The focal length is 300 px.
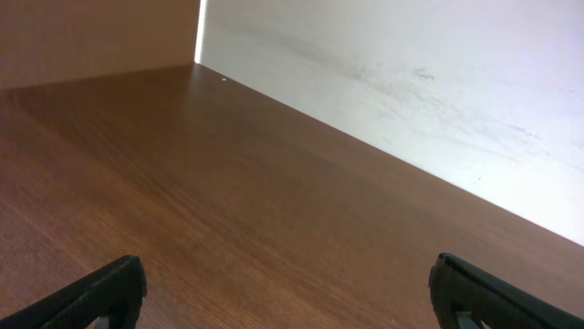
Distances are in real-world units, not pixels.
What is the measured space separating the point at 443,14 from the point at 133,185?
0.550m

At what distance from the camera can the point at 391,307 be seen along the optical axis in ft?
1.007

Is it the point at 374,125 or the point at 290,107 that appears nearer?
the point at 374,125

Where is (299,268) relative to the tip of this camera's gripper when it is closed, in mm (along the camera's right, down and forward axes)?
(8, 76, 220)

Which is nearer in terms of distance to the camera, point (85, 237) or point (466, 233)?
point (85, 237)

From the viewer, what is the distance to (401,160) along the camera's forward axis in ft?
2.035

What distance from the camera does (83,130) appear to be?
40.5 cm

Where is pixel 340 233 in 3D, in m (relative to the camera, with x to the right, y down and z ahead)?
(0.061, 0.088, 0.380)

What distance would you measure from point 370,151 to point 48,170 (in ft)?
1.708

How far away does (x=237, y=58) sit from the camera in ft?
2.335

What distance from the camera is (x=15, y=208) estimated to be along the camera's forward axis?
279 mm

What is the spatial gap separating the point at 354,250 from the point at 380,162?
0.266 m

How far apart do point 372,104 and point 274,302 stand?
458 mm

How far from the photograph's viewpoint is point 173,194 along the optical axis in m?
0.353

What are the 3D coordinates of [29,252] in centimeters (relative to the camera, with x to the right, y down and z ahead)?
(-22.4, 7.4, 24.9)

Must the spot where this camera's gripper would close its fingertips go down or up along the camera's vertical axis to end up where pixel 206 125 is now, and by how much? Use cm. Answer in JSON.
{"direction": "up", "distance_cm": 10.1}

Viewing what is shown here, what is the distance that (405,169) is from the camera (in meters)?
0.589

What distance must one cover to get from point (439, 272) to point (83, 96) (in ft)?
1.847

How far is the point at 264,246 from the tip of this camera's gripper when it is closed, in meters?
0.241

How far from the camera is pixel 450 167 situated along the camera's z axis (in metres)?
0.588

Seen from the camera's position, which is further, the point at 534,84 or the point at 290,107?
the point at 290,107

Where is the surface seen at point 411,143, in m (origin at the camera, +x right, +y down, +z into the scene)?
(0.243, -0.043, 0.606)

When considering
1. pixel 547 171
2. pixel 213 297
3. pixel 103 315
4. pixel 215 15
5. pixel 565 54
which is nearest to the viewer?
pixel 103 315

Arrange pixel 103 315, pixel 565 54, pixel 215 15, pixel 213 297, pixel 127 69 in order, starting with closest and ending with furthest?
pixel 103 315 → pixel 213 297 → pixel 565 54 → pixel 127 69 → pixel 215 15

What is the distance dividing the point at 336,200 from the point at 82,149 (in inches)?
13.53

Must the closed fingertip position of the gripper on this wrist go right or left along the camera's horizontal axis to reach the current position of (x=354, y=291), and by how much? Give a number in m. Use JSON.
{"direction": "right", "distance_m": 0.065}

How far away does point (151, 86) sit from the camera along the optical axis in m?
0.574
